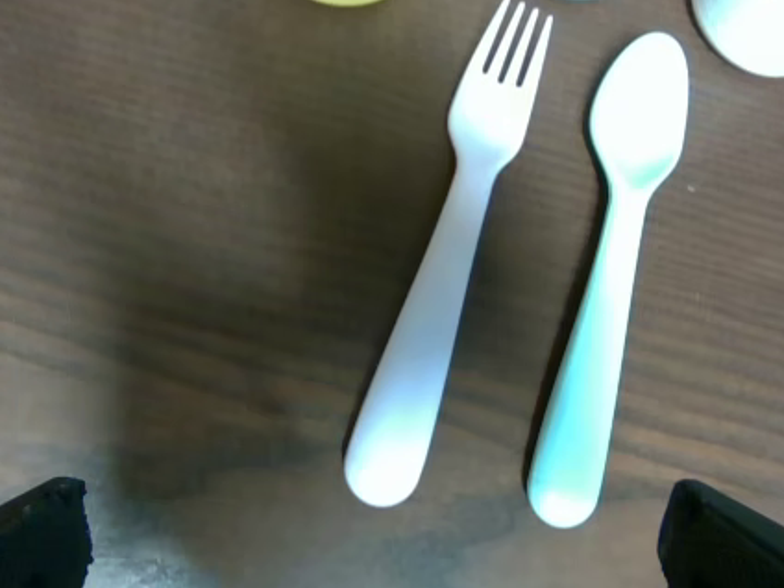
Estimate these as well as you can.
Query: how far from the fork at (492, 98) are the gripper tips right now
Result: roughly 0.144 m
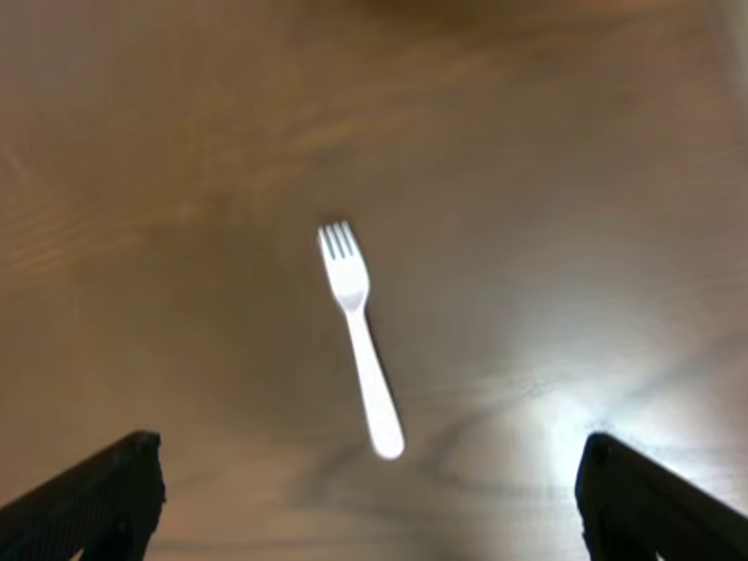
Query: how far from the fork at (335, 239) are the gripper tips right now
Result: roughly 0.233 m
